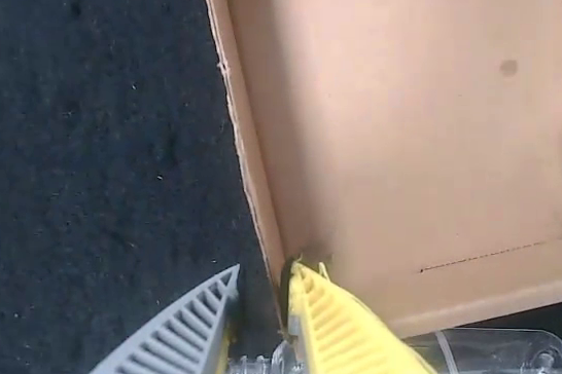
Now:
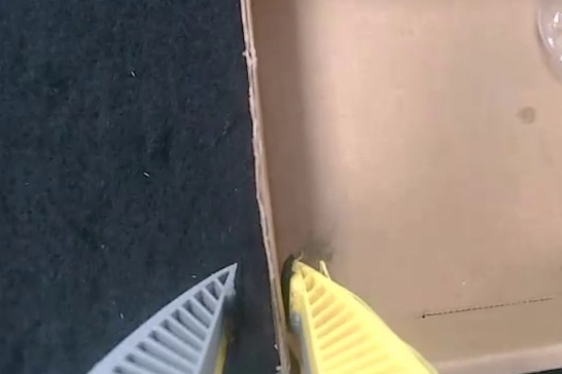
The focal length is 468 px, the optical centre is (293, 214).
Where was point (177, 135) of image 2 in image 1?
[181, 138]
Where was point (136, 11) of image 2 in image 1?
[127, 29]
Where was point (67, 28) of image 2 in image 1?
[70, 54]
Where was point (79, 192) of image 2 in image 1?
[106, 201]
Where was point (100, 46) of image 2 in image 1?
[101, 67]
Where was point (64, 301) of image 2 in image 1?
[108, 295]
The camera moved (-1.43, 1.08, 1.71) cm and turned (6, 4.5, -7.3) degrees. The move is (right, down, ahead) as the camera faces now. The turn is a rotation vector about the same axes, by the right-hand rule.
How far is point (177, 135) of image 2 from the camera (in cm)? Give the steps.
In image 1: (181, 138)
Lens distortion: small
Corrected for the turn = (181, 138) rotated by (-6, -4.5, 7.3) degrees = (151, 170)
Disparity in y = 170 - 135 = 35 px
Pixels from centre = 170 - 214 = -44 px
Depth = (focal length · move down - pixels from centre · move ahead) / disparity = (468 · 1.08 - (-44) · 1.71) / 35 = (505.44 - (-75.24)) / 35 = 580.68 / 35 = 16.6 cm
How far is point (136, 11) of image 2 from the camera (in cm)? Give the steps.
In image 1: (127, 29)
Lens distortion: small
Corrected for the turn = (127, 29) rotated by (-6, -4.5, 7.3) degrees = (114, 58)
Disparity in y = 58 - 11 = 47 px
Pixels from centre = 58 - 214 = -156 px
Depth = (focal length · move down - pixels from centre · move ahead) / disparity = (468 · 1.08 - (-156) · 1.71) / 47 = (505.44 - (-266.76)) / 47 = 772.2 / 47 = 16.4 cm
